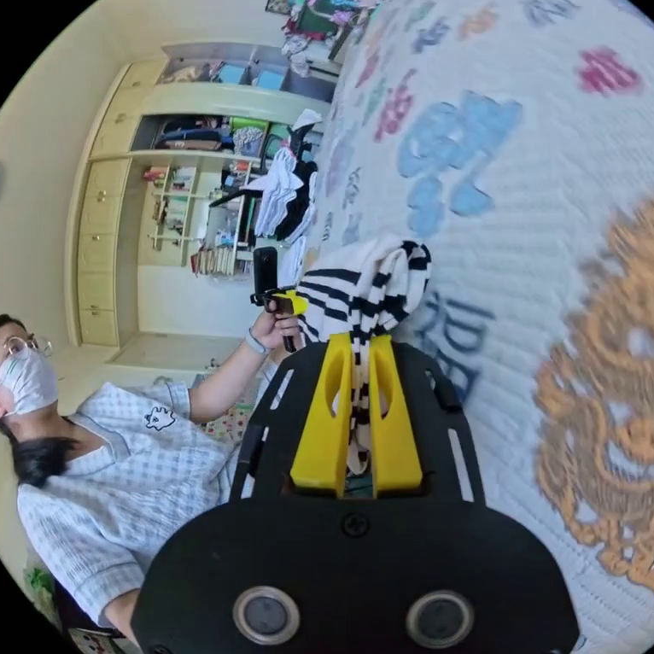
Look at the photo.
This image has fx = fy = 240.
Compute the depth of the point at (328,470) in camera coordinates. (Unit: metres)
0.059
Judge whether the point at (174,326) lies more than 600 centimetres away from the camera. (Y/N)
N
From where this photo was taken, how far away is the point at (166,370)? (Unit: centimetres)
203.8
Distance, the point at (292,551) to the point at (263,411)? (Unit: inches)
1.9
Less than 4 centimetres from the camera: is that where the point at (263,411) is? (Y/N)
N
